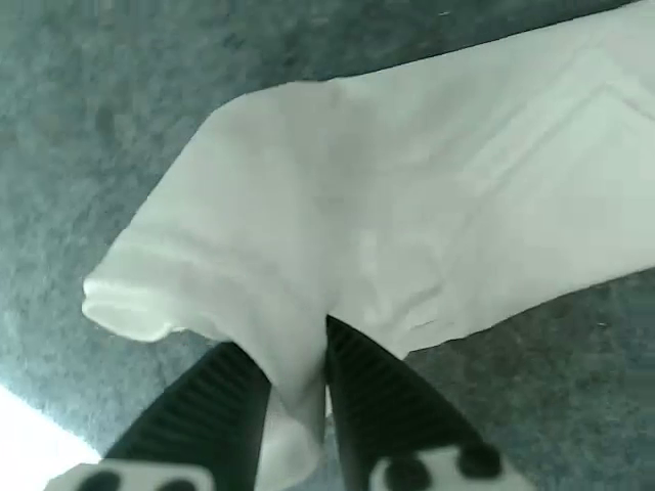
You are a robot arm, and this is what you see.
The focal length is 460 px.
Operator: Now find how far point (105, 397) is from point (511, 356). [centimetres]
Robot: ~22.2 cm
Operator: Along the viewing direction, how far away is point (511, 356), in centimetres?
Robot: It's about 24.3 cm away.
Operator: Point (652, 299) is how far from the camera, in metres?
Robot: 0.234 m, roughly.
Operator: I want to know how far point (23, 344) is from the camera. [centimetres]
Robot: Depth: 25.2 cm.
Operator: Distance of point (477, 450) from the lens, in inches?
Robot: Depth: 3.0 in.
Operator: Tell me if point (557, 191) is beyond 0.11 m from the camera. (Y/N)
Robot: Y.
